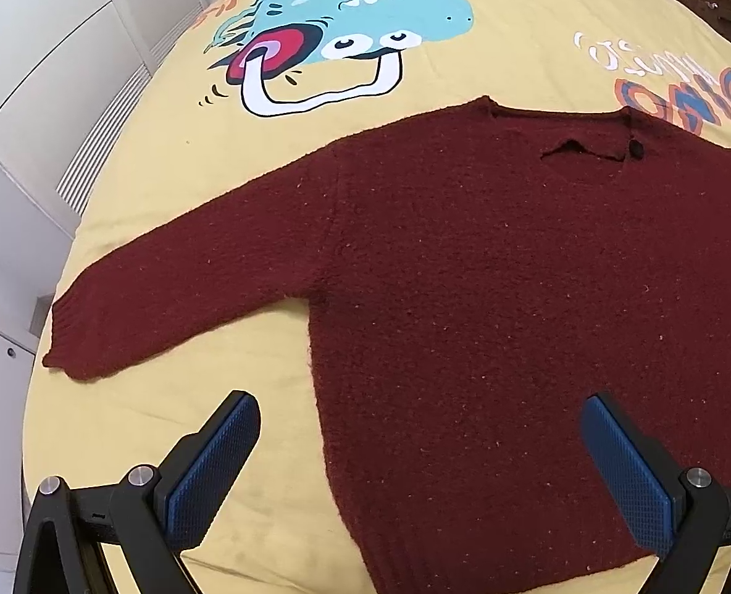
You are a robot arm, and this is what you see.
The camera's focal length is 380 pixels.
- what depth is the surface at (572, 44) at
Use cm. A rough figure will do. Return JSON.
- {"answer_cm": 46}
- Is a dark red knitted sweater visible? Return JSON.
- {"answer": true}
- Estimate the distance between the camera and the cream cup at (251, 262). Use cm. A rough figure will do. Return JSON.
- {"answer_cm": null}
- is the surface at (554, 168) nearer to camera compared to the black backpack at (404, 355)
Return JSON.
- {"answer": null}
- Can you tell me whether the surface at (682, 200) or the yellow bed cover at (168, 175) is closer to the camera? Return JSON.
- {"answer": "surface at (682, 200)"}
